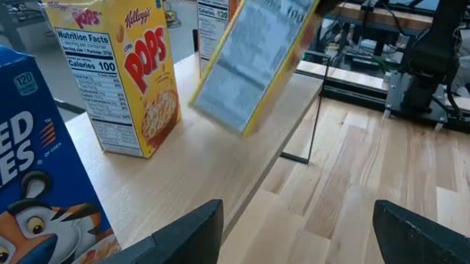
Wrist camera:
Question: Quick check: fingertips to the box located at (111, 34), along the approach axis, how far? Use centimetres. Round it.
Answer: 10 cm

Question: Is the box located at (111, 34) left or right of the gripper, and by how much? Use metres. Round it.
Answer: 0.11 m left

